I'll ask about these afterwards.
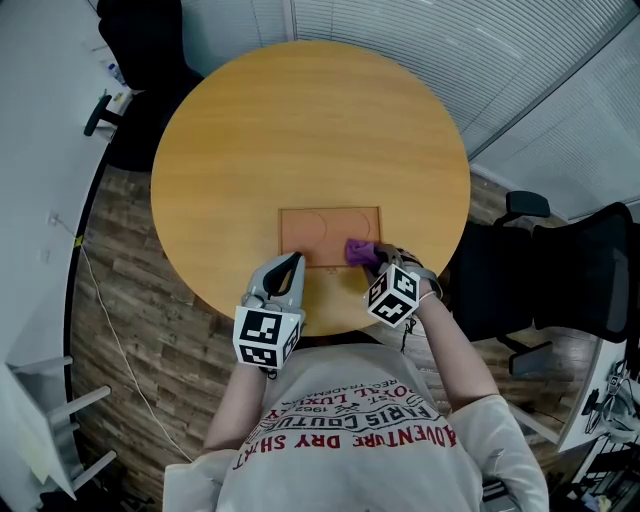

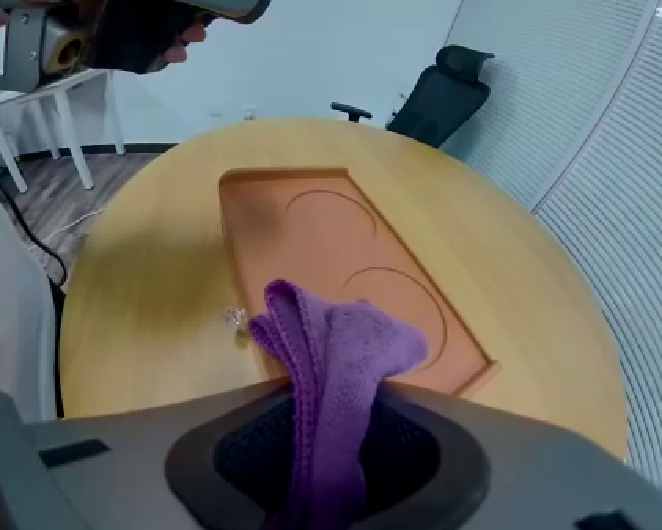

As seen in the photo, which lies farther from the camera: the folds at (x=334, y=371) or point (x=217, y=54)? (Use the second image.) Of the two, the folds at (x=334, y=371) and point (x=217, y=54), the farther is point (x=217, y=54).
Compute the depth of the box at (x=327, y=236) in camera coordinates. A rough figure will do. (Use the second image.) The distance from the camera to the box at (x=327, y=236) is 21 centimeters.
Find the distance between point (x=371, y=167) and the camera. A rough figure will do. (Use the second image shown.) In camera coordinates, point (x=371, y=167) has a depth of 48 centimeters.
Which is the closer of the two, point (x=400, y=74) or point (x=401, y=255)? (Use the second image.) The nearer to the camera, of point (x=400, y=74) and point (x=401, y=255), is point (x=401, y=255).
